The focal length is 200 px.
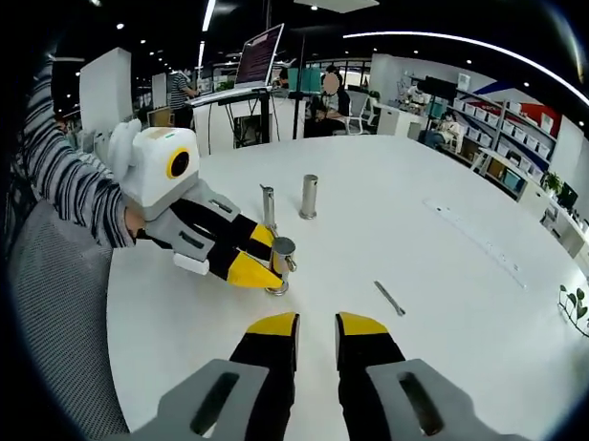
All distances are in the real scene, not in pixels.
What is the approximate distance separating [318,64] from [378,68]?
1.755 metres

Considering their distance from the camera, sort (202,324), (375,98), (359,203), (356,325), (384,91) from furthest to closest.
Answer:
(384,91), (375,98), (359,203), (202,324), (356,325)

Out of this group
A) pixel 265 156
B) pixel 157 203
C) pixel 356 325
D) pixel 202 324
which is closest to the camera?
pixel 356 325

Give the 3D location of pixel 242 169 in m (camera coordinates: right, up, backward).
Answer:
(-0.119, 0.116, -0.441)

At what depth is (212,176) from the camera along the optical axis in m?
0.414

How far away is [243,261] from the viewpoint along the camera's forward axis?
6.39 inches

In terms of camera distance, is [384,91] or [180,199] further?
[384,91]

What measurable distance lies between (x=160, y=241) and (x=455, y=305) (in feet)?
1.069

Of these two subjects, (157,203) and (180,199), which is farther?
(180,199)

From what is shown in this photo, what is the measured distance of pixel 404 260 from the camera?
23.9 centimetres

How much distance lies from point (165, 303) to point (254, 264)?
124 millimetres

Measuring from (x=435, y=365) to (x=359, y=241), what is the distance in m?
0.191

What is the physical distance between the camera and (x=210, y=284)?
0.205 m

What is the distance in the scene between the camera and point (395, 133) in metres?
2.833

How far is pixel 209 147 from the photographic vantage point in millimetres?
1831

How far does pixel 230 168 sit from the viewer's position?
17.49 inches

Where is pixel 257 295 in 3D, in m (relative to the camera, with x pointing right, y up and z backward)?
(-0.039, -0.078, -0.199)

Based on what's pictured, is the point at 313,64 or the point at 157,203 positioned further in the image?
the point at 313,64

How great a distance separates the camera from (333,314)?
0.183m

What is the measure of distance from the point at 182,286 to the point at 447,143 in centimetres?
457.4

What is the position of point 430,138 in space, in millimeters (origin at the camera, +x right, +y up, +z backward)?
(2480, 1536, -2893)

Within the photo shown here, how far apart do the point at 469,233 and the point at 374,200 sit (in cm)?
21.1

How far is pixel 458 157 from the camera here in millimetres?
3307
